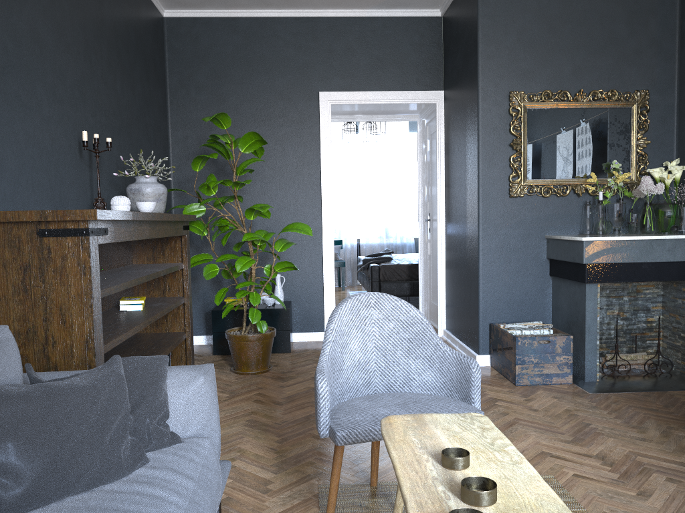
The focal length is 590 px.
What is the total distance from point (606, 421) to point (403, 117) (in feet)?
13.3

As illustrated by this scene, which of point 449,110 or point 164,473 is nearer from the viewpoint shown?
point 164,473

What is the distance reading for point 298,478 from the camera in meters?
2.56

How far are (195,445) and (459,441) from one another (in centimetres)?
87

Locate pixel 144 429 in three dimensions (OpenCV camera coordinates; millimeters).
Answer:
(-604, 499, 1805)

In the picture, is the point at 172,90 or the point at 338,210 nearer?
the point at 172,90

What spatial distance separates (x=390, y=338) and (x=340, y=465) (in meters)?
0.54

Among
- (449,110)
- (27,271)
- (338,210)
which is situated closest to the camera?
(27,271)

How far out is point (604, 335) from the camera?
14.7 ft

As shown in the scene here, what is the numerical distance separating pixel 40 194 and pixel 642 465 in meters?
3.00

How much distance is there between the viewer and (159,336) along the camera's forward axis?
3912 millimetres

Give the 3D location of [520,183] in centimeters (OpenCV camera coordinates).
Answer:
(131, -61, 436)

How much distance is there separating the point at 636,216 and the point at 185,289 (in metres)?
3.20

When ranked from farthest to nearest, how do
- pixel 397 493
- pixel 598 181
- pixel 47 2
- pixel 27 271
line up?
pixel 598 181, pixel 47 2, pixel 27 271, pixel 397 493

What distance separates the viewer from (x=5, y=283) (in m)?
2.23

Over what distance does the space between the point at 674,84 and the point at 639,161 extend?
0.63 m

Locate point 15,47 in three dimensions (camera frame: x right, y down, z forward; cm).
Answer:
(-141, -95, 257)

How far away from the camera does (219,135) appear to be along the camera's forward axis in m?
4.43

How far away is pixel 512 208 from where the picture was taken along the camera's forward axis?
440cm

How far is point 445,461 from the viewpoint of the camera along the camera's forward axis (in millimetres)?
1331

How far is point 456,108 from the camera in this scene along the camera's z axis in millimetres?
4967

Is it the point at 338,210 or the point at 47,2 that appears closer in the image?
the point at 47,2

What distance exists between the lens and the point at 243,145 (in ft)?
14.0
